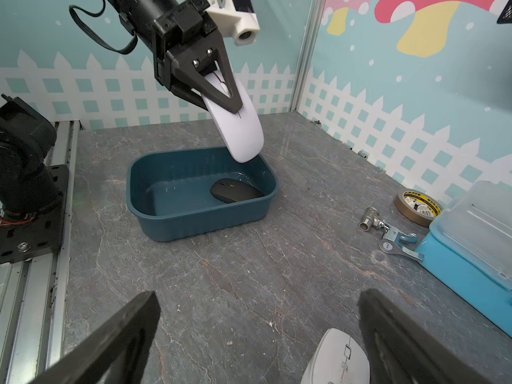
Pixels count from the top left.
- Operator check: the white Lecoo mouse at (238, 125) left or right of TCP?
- left
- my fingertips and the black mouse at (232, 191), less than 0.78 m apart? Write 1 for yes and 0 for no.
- 1
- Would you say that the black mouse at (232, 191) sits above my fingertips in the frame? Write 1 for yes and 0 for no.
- 1
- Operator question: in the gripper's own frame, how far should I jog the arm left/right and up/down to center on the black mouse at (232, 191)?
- 5 cm left and 11 cm down
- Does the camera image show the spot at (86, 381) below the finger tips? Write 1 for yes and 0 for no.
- 1
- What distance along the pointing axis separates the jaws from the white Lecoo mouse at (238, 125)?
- 21 cm
